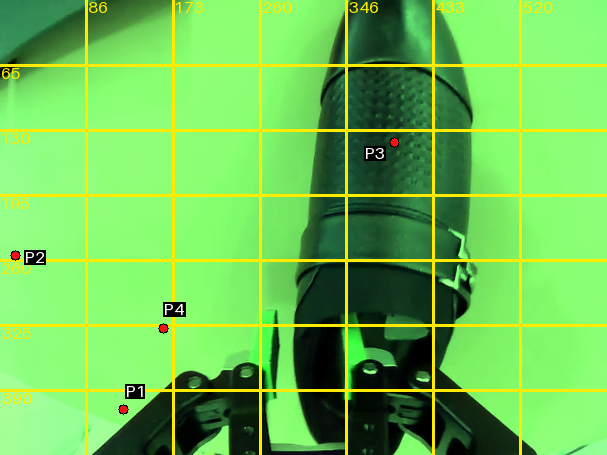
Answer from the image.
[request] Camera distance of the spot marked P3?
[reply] Close to 13.9cm.
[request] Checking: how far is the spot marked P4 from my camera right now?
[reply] 26.3cm.
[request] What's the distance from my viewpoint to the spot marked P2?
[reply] Estimated at 28.4cm.
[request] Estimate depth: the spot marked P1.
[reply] It's about 30.6cm away.
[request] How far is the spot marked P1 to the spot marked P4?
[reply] My estimate is 14.6cm.
